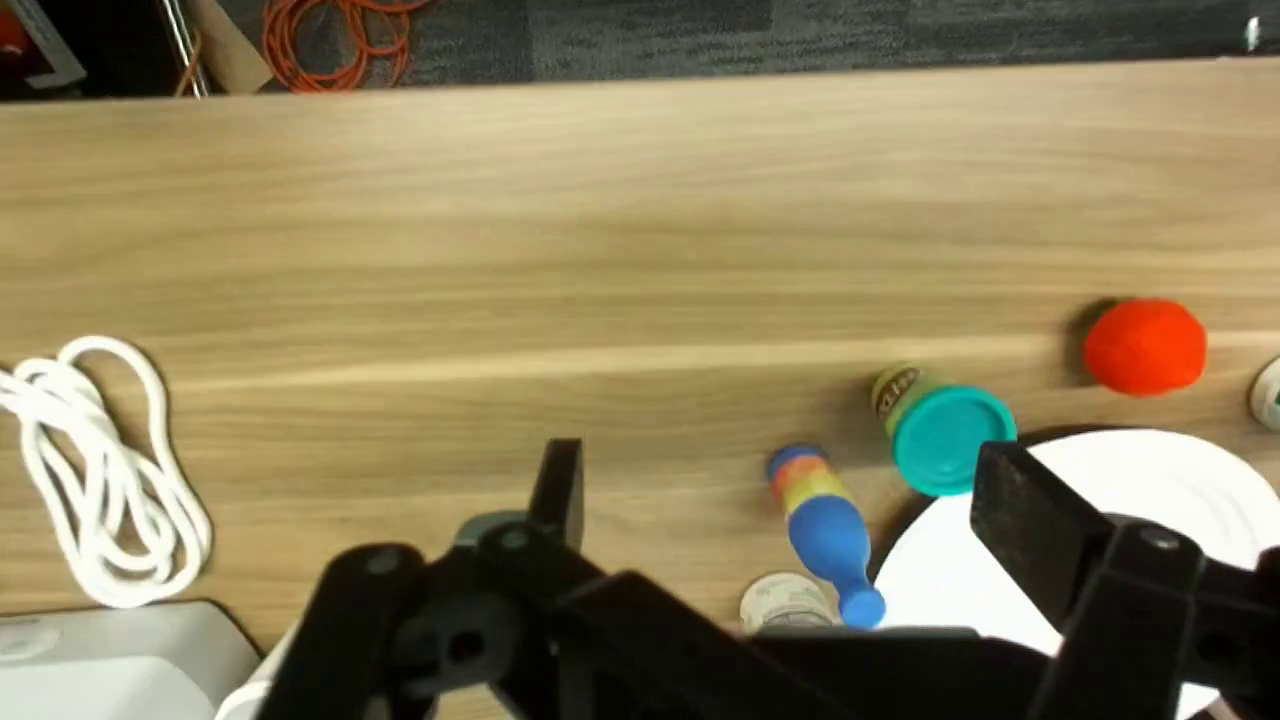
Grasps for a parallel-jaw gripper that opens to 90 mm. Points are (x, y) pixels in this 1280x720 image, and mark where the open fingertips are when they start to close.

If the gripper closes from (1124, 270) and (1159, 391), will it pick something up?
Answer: Yes

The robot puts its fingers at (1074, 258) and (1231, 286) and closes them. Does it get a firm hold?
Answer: No

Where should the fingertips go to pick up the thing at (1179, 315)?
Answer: [[1046, 351], [1211, 337]]

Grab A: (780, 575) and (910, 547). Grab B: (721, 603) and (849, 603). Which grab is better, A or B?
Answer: A

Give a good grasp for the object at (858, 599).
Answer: [[764, 577], [913, 515]]

